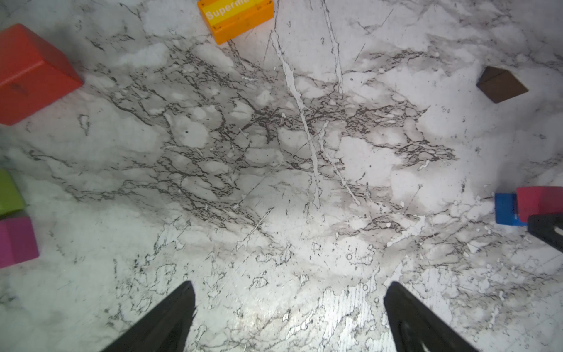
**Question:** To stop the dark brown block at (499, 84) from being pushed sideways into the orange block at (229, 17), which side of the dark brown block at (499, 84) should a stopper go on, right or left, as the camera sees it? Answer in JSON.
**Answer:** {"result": "left"}

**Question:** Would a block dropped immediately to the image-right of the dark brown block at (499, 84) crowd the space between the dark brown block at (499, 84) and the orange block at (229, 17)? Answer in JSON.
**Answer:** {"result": "no"}

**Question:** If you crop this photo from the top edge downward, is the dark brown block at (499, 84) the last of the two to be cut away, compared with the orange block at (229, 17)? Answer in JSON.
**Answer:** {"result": "yes"}

